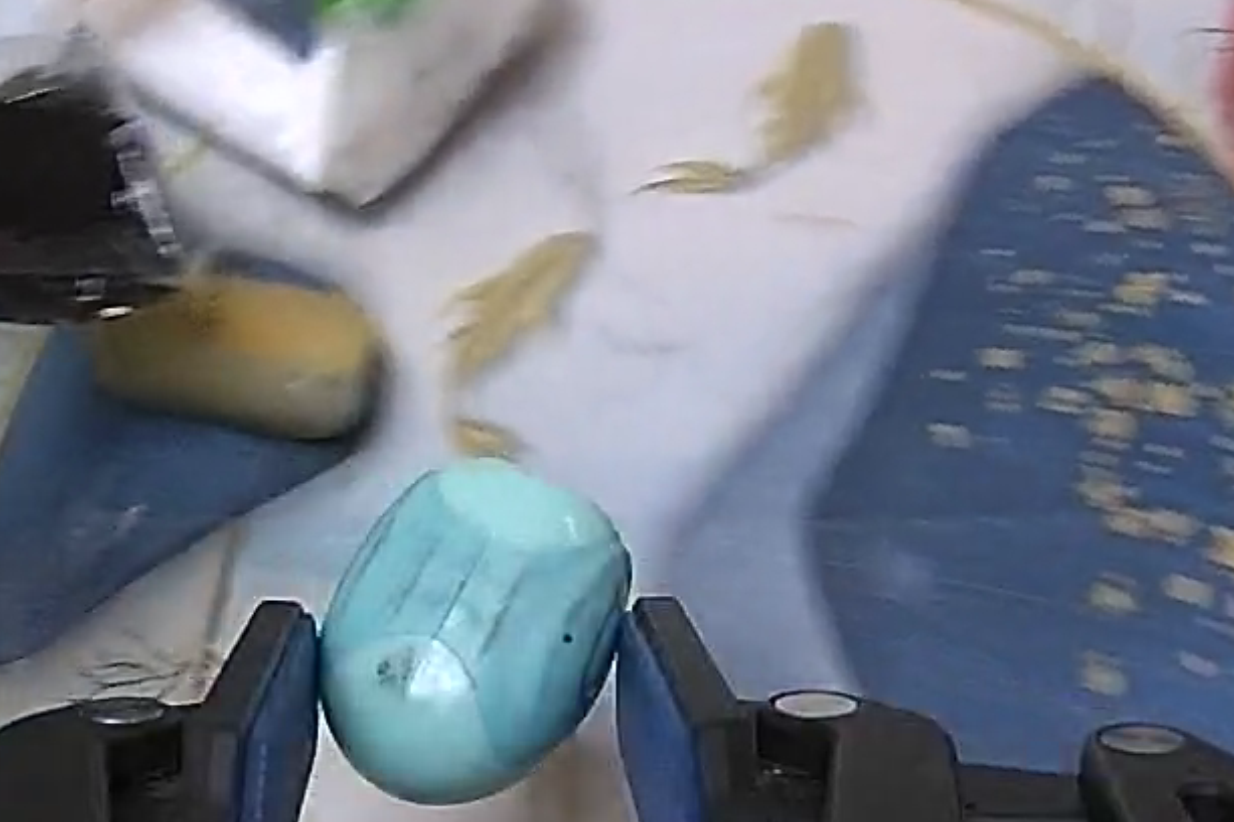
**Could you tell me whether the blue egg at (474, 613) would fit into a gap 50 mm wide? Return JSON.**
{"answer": true}

